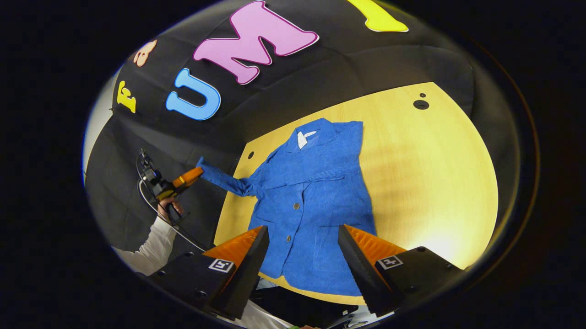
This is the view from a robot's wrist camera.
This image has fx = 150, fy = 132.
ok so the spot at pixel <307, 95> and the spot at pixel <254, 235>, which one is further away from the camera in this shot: the spot at pixel <307, 95>
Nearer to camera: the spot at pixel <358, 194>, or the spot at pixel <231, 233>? the spot at pixel <358, 194>
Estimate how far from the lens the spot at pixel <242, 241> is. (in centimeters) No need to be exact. 11 cm
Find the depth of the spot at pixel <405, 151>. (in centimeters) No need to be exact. 29 cm
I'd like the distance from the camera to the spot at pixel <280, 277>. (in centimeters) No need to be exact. 31 cm
